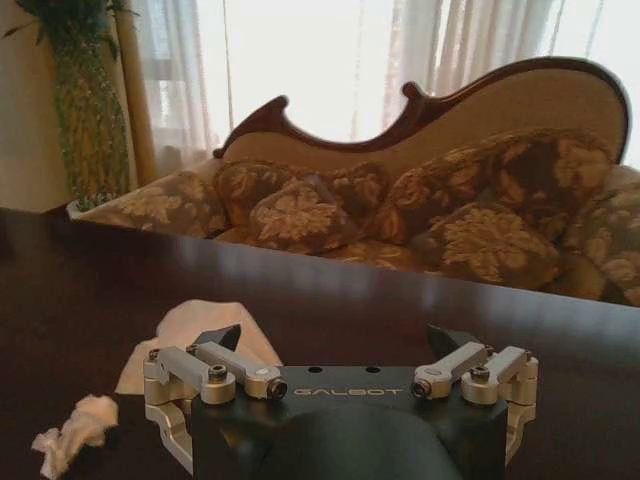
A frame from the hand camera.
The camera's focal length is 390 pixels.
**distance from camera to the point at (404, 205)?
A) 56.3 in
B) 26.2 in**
A) 56.3 in

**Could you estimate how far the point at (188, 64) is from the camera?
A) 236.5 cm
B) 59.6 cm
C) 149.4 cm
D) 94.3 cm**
A) 236.5 cm

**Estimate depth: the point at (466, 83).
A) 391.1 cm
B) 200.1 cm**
B) 200.1 cm

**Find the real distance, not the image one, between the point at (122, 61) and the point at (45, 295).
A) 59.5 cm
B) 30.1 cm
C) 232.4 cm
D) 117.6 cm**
C) 232.4 cm

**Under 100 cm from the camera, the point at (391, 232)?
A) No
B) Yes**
A) No

